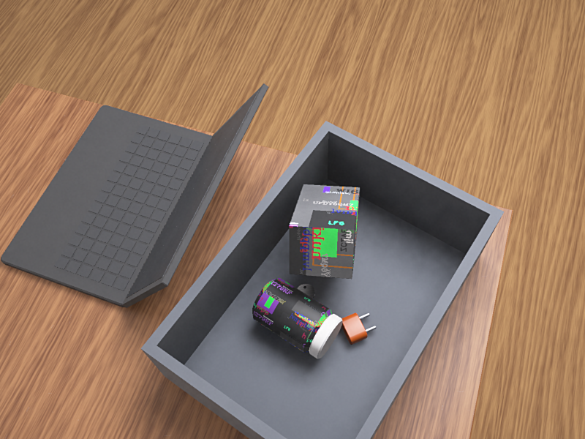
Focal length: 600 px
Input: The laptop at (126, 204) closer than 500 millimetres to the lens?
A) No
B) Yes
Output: A) No
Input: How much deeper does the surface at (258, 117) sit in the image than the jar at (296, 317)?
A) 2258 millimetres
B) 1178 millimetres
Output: B) 1178 millimetres
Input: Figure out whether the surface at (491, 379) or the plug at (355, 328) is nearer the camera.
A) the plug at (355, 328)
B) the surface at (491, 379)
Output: A) the plug at (355, 328)
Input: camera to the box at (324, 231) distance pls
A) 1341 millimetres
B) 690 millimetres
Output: B) 690 millimetres
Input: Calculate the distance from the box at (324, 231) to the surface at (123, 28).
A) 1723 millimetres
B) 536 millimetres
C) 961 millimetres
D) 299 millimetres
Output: A) 1723 millimetres
